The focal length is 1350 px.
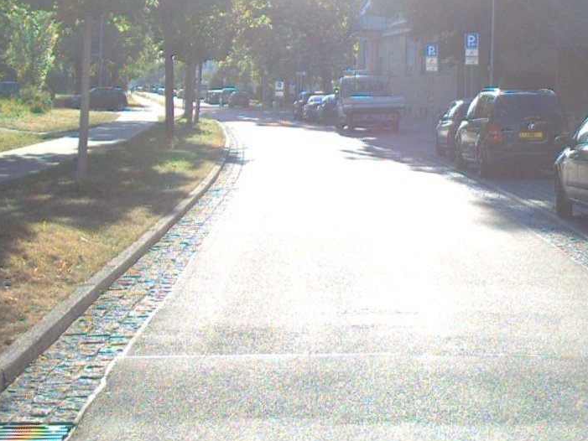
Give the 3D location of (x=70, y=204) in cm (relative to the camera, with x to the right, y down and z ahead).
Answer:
(-269, -20, 1673)

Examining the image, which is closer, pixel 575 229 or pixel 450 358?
pixel 450 358

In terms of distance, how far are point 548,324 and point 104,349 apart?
3.04 m

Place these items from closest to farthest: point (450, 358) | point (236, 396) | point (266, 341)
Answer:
point (236, 396) → point (450, 358) → point (266, 341)

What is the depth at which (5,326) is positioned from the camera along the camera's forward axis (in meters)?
8.97

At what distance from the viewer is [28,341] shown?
27.9ft

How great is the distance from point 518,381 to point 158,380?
6.57 ft

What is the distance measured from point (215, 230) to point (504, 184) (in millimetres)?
9480

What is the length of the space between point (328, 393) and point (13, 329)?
253 cm

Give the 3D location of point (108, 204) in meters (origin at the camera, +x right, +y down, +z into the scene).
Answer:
(-2.31, -0.21, 17.23)

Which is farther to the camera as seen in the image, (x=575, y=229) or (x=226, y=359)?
(x=575, y=229)

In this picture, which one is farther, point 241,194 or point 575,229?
point 241,194

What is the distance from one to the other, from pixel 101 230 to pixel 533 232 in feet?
16.6

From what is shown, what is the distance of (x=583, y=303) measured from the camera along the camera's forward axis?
34.5 ft

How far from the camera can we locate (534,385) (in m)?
7.42

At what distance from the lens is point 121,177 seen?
22.4 metres

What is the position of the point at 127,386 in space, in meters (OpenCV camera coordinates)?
(-0.91, 0.86, 7.64)

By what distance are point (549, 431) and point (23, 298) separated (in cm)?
473

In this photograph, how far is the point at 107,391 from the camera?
24.5 feet

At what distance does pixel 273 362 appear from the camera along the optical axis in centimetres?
813

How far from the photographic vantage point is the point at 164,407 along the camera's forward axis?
721cm

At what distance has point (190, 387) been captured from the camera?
7530mm

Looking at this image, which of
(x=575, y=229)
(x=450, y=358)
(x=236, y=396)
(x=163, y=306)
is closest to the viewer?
(x=236, y=396)
